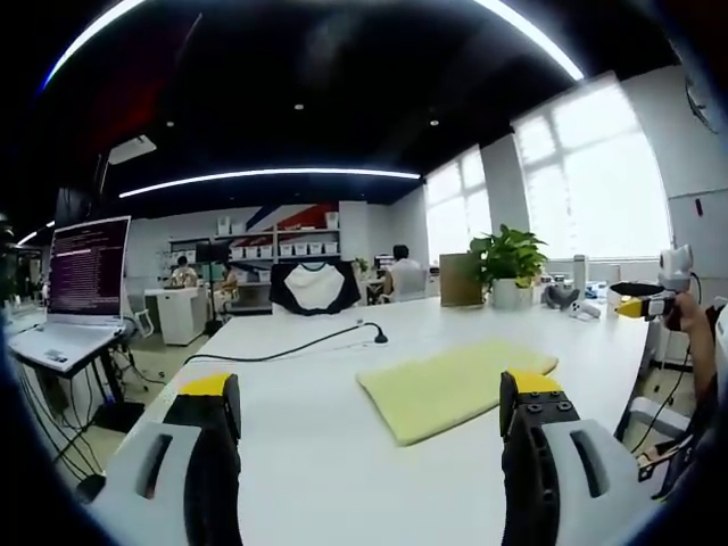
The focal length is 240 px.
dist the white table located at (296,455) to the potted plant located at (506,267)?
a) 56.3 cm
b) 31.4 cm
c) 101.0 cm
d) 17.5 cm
c
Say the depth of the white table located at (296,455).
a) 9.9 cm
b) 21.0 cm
b
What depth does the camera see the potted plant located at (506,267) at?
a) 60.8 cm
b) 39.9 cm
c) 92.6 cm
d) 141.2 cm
c
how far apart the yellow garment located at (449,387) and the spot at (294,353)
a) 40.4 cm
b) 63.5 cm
a
